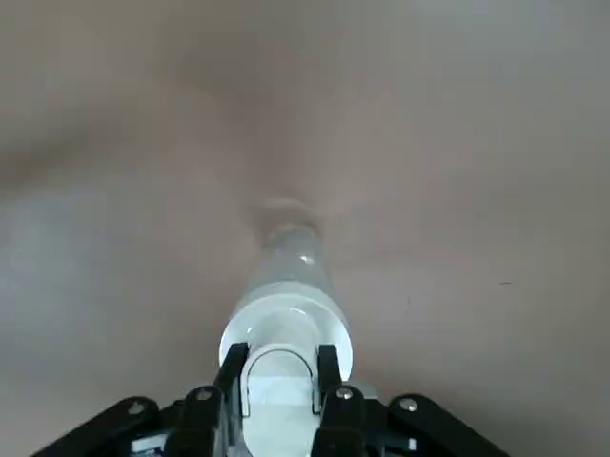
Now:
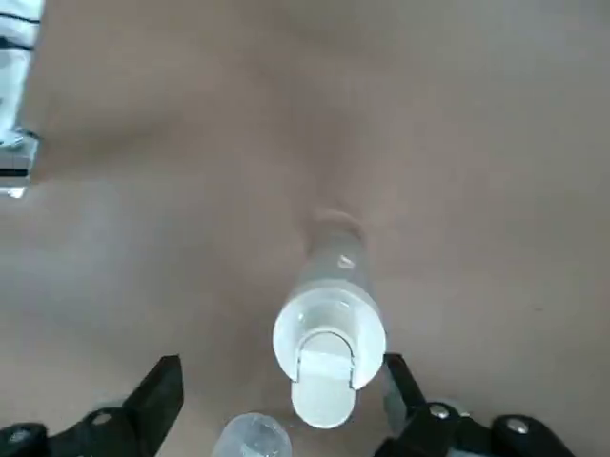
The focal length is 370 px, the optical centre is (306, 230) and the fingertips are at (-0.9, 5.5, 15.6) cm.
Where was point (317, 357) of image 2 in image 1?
[269, 383]
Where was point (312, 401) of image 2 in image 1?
[267, 438]
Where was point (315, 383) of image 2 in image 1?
[270, 414]
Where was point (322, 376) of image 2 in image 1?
[277, 405]
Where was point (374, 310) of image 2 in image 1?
[334, 313]
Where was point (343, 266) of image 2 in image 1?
[296, 264]
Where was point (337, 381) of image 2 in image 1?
[296, 407]
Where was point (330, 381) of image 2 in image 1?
[287, 409]
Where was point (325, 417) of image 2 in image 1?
[284, 453]
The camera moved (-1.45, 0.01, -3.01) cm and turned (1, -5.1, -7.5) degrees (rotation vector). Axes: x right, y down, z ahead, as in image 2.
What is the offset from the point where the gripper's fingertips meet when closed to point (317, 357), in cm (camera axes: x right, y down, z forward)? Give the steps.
In image 1: (269, 383)
Lens distortion: small
Without the rotation = (269, 383) rotated by (-1, 5.1, 7.5) degrees = (282, 385)
Shift in x = 282 - 317 = -35 px
Pixels from centre = 282 - 306 = -24 px
Depth = (focal length · move right - pixels from centre · move ahead) / shift = (370 · (-1.45) - (-24) · (-3.01)) / (-35) = (-536.5 - 72.24) / (-35) = -608.74 / (-35) = 17.4 cm
Right of the camera = (x - centre x) · depth / focal length = (317 - 306) · 17.4 / 370 = 0.5 cm
Down from the camera = (y - centre y) · depth / focal length = (357 - 230) · 17.4 / 370 = 6.0 cm
Offset = (right, down, depth) - fingertips = (0.5, 6.0, 17.4) - (-0.9, 5.5, 15.6) = (1.4, 0.5, 1.8) cm
Between the fingers? no
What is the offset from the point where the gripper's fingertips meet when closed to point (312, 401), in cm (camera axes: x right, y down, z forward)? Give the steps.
In image 1: (267, 438)
Lens distortion: small
Without the rotation = (267, 438) rotated by (-1, 5.1, 7.5) degrees = (273, 440)
Shift in x = 273 - 312 = -39 px
Pixels from centre = 273 - 306 = -33 px
Depth = (focal length · move right - pixels from centre · move ahead) / shift = (370 · (-1.45) - (-33) · (-3.01)) / (-39) = (-536.5 - 99.33) / (-39) = -635.83 / (-39) = 16.3 cm
Right of the camera = (x - centre x) · depth / focal length = (312 - 306) · 16.3 / 370 = 0.3 cm
Down from the camera = (y - centre y) · depth / focal length = (401 - 230) · 16.3 / 370 = 7.5 cm
Offset = (right, down, depth) - fingertips = (0.3, 7.5, 16.3) - (-0.9, 5.5, 15.6) = (1.2, 2.0, 0.7) cm
Between the fingers? no
